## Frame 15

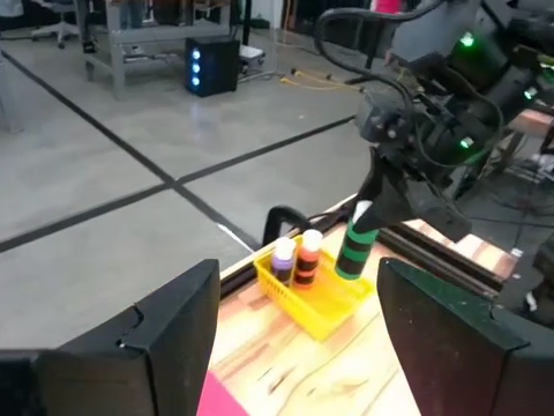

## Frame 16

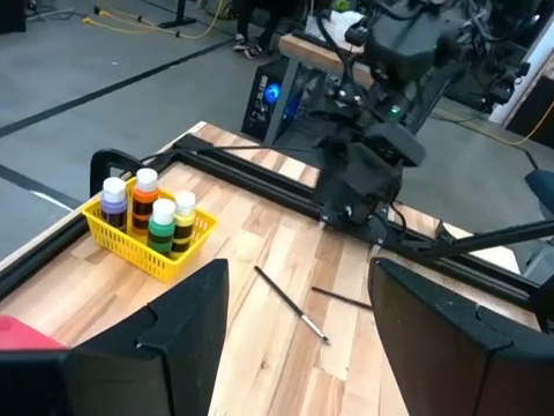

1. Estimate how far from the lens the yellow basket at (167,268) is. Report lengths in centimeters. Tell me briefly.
I'd estimate 47.2 cm.
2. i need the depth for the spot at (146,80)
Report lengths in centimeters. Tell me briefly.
Roughly 307.6 cm.
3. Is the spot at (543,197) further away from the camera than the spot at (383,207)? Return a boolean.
true
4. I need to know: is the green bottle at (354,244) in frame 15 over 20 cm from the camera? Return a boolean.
true
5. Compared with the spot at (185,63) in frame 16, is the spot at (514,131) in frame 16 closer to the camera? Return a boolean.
false
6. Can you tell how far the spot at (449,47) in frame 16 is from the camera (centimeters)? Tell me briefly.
Somewhere near 41.9 cm.
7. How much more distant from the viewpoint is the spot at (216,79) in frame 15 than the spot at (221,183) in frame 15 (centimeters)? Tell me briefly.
119.3 cm, approximately.
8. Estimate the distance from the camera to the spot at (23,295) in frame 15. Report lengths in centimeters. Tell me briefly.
Approximately 152.1 cm.
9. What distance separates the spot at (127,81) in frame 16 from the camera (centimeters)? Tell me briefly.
The depth is 296.1 cm.
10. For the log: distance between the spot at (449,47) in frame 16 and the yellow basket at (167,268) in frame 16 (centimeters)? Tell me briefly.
Looks like 42.3 cm.
